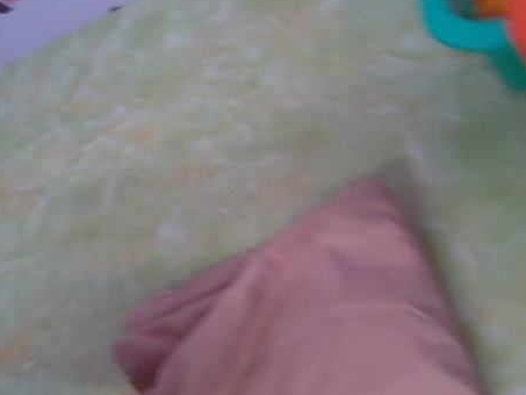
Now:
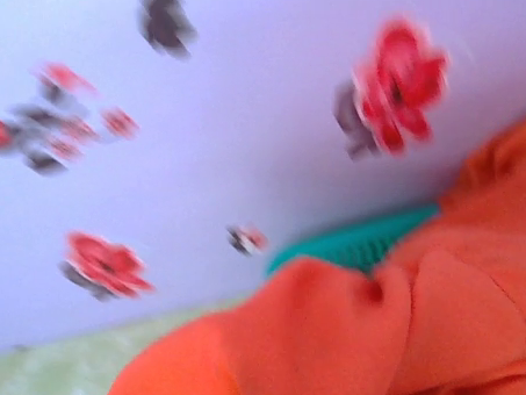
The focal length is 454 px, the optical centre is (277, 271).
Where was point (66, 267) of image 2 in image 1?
out of view
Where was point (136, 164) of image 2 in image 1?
out of view
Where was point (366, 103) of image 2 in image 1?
out of view
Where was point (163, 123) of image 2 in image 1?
out of view
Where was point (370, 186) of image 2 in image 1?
out of view
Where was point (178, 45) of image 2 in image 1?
out of view
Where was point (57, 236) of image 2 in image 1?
out of view
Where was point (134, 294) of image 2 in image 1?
out of view
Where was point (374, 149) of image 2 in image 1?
out of view
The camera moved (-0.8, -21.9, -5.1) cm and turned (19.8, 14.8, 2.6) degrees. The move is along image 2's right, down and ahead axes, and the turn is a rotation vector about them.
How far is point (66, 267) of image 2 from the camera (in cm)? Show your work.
Match in image 1: out of view, so can't triangulate
Estimated depth ~ 47.9 cm
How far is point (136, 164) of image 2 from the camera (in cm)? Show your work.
Match in image 1: out of view, so can't triangulate
Estimated depth ~ 37.6 cm
